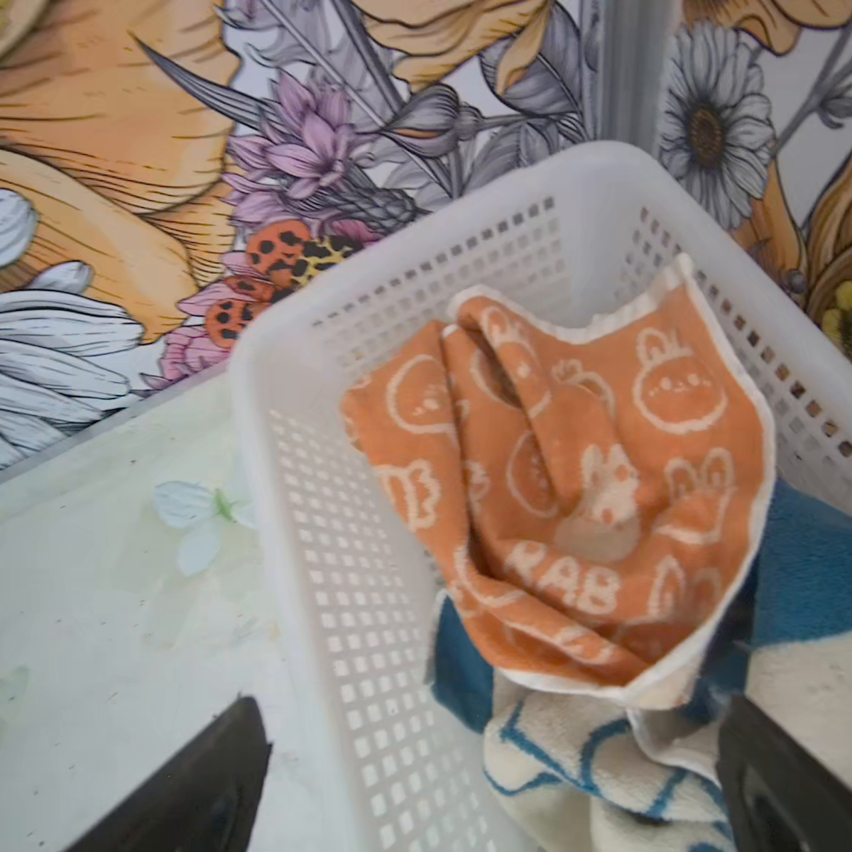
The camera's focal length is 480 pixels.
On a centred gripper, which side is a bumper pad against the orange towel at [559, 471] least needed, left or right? left
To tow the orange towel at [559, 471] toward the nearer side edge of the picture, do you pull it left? no
